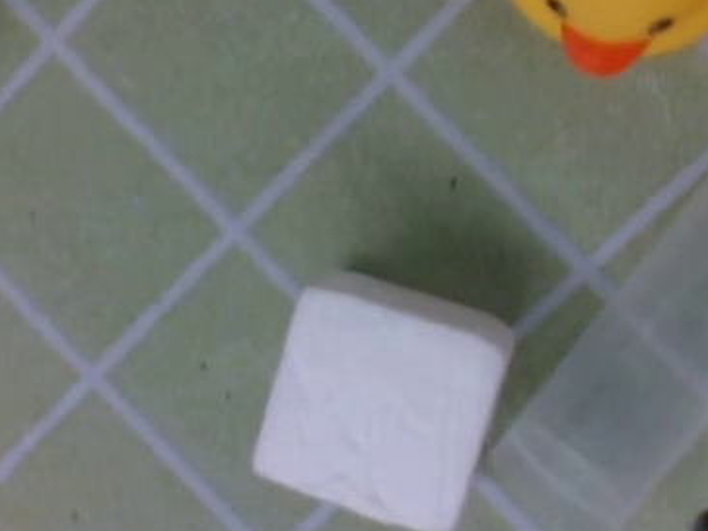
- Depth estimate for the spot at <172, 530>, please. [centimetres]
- 24.2 centimetres
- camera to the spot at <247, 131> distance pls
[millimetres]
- 235 millimetres
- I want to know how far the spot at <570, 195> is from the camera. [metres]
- 0.225 metres
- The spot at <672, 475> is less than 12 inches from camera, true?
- yes
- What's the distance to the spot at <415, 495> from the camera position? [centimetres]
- 20.4 centimetres
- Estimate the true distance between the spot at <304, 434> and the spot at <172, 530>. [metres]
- 0.052 metres
